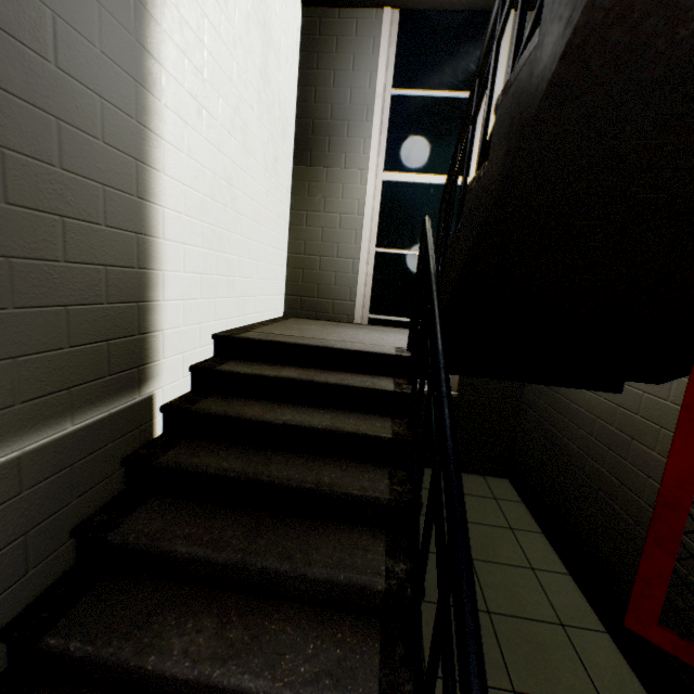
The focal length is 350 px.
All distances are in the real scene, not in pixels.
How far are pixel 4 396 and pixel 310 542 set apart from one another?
1269mm

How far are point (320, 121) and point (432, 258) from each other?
302 cm

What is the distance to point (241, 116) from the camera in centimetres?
263

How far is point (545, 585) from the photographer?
2.76m

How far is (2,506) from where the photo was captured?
1195mm

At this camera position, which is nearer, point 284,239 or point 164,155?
point 164,155

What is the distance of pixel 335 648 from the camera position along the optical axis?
1271mm

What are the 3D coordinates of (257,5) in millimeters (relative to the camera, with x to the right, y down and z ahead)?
(-697, -2657, 2703)

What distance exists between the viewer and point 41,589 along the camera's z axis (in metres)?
1.38

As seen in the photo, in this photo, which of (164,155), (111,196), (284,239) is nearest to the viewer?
(111,196)

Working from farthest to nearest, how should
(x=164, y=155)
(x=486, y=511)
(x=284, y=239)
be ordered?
(x=284, y=239), (x=486, y=511), (x=164, y=155)

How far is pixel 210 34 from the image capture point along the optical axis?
212cm

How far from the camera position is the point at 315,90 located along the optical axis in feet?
12.7

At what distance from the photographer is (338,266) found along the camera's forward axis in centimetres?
416

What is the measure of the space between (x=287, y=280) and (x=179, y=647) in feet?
11.7

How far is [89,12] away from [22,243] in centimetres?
94

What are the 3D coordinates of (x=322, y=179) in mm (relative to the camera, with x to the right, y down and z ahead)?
(-283, -1943, 4023)

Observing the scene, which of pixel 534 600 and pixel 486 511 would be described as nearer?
pixel 534 600

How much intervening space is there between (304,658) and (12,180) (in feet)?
6.18

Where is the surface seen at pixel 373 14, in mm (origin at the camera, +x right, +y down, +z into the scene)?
(283, -3545, 3701)

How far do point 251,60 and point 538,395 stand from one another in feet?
13.4

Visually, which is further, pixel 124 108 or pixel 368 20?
pixel 368 20

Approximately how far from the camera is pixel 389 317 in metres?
4.36
